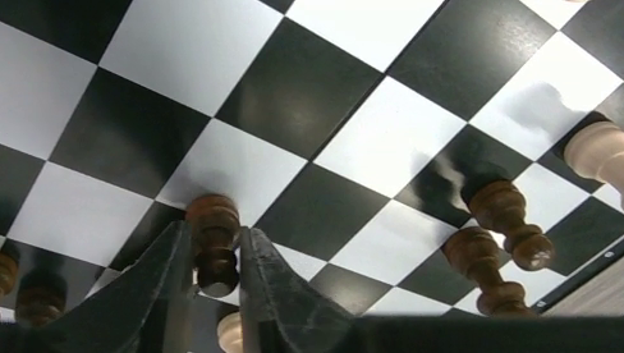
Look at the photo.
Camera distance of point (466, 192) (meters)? 0.182 meters, roughly.
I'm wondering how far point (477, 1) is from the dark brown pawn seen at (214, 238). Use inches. About 3.5 inches.
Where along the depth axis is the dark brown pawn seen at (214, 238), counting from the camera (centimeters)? The depth is 14.8 centimeters.
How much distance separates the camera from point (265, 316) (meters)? About 0.084 meters from the camera.
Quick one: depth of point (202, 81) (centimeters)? About 13.2 centimeters from the camera.
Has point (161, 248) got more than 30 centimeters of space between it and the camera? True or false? false
